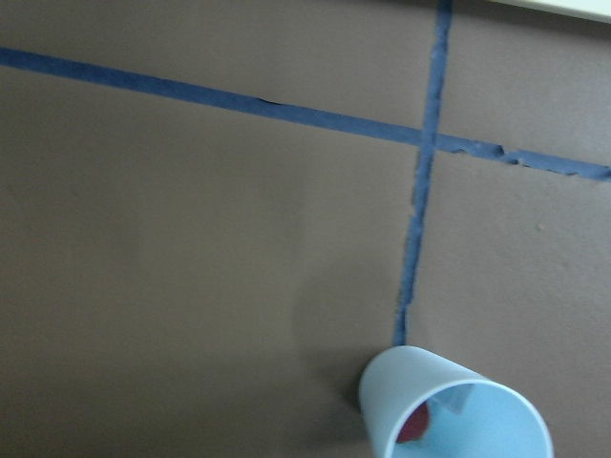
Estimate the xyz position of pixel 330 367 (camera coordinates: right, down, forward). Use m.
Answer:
(0.015, 0.082, 0.267)

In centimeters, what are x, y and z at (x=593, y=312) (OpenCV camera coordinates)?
(18.4, 5.2, 28.4)

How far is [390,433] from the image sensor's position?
0.19 metres

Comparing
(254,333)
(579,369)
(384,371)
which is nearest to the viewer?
(384,371)

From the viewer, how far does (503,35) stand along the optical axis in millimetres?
269

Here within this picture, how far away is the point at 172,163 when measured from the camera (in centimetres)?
25.3

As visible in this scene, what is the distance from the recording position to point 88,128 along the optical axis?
0.810 feet

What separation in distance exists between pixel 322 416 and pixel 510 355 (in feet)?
0.41

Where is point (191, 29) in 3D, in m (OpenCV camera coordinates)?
(-0.065, -0.114, 0.250)

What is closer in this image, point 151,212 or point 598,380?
point 151,212

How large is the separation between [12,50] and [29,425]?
0.21 m

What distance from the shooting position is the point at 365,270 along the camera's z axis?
26.7cm

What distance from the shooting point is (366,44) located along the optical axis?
0.856ft

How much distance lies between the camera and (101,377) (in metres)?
0.25

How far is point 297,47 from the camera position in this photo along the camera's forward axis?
257mm

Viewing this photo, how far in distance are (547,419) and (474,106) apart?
204 millimetres

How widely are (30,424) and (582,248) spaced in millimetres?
348

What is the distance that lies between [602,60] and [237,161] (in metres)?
0.24

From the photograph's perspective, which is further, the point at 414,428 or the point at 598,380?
the point at 598,380

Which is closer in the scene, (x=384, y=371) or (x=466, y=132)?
(x=384, y=371)

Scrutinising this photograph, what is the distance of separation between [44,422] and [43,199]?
0.415 feet

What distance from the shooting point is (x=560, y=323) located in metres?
0.28

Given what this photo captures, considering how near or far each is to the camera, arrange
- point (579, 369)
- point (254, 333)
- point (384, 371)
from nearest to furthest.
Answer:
point (384, 371)
point (254, 333)
point (579, 369)
